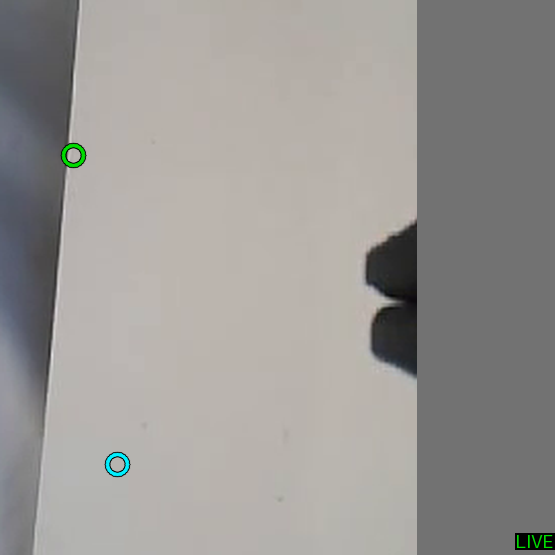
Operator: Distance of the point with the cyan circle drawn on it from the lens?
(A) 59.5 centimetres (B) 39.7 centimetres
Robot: A
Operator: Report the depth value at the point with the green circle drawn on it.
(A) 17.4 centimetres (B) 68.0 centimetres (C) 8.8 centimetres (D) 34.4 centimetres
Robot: B
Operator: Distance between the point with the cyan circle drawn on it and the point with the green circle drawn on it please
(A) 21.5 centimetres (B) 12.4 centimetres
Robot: A
